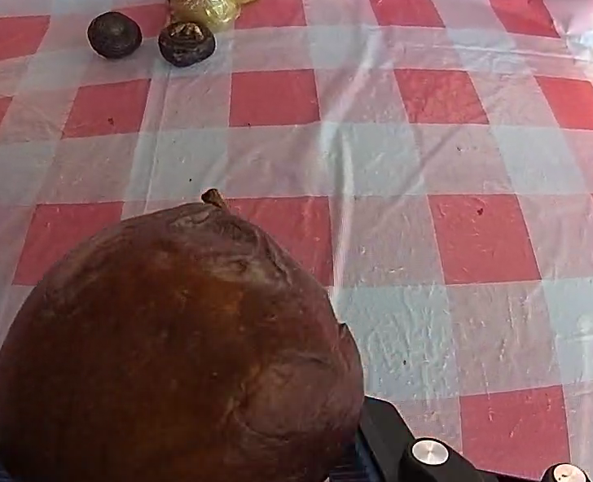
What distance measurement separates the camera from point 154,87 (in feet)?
1.064

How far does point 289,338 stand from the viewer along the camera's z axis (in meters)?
0.066

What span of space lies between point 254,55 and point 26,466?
325 mm

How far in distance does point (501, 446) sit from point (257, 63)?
0.923ft

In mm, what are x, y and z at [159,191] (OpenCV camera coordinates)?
(-77, -28, 273)

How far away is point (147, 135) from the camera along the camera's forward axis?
0.298m

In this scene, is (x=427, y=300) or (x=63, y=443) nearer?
(x=63, y=443)

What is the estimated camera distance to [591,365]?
0.217 m

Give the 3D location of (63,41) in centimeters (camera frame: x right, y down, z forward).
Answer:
(-18.9, -17.0, 36.6)

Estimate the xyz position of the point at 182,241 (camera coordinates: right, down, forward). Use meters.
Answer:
(-0.016, 0.000, 0.070)

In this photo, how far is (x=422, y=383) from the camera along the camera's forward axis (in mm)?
215

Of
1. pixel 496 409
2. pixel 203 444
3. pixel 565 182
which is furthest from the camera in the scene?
pixel 565 182

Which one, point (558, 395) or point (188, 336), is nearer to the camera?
point (188, 336)

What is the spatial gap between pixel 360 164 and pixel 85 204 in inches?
6.28

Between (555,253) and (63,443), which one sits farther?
(555,253)

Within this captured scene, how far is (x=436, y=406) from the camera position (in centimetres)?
20.9

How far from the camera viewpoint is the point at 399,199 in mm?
270

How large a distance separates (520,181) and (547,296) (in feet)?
0.243

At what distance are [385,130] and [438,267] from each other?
0.096 m

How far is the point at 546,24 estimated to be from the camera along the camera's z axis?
0.376 metres

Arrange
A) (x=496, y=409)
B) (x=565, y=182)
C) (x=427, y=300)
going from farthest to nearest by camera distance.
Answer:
1. (x=565, y=182)
2. (x=427, y=300)
3. (x=496, y=409)

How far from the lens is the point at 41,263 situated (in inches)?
9.69

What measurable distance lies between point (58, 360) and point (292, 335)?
0.106 ft
